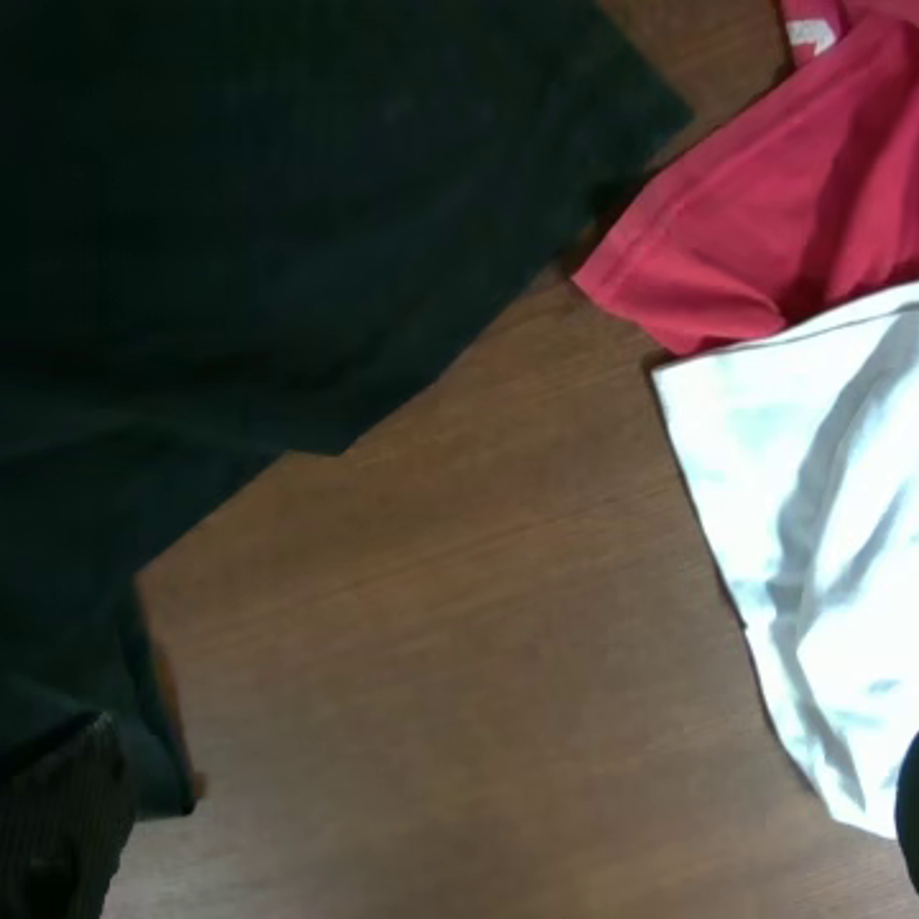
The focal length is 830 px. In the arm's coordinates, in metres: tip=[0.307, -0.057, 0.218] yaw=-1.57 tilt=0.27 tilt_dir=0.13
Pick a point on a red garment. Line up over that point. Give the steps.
Red garment: pixel (813, 208)
Where the gripper would land: (538, 454)
Error right in the picture: about 0.097 m
Error up in the picture: about 0.092 m
Picture right, in the arm's axes = (cos(yaw), sin(yaw)) = (cos(-1.57), sin(-1.57)) = (0.001, -1.000)
Picture up, in the arm's axes = (-sin(yaw), cos(yaw)) = (1.000, 0.001)
Move = error right * picture right + error up * picture up = 0.097 * (0.001, -1.000) + 0.092 * (1.000, 0.001) = (0.092, -0.097) m
Target = tip + move = (0.307, -0.057) + (0.092, -0.097) = (0.399, -0.154) m
Length of the move = sqrt(0.092^2 + (-0.097)^2) = 0.134 m
Lined up to begin with (within 0.02 m)? 0.134 >= 0.02, so no
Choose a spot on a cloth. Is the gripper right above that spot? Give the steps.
Cloth: pixel (126, 231)
Where the gripper would land: (538, 454)
Error right in the picture: about -0.158 m
Error up in the picture: about 0.084 m
Picture right, in the arm's axes = (cos(yaw), sin(yaw)) = (cos(-1.57), sin(-1.57)) = (0.001, -1.000)
Picture up, in the arm's axes = (-sin(yaw), cos(yaw)) = (1.000, 0.001)
Move = error right * picture right + error up * picture up = -0.158 * (0.001, -1.000) + 0.084 * (1.000, 0.001) = (0.084, 0.158) m
Target = tip + move = (0.307, -0.057) + (0.084, 0.158) = (0.391, 0.101) m
Length of the move = sqrt(0.084^2 + 0.158^2) = 0.179 m
Lined up (within 0.02 m)? 0.179 >= 0.02, so no
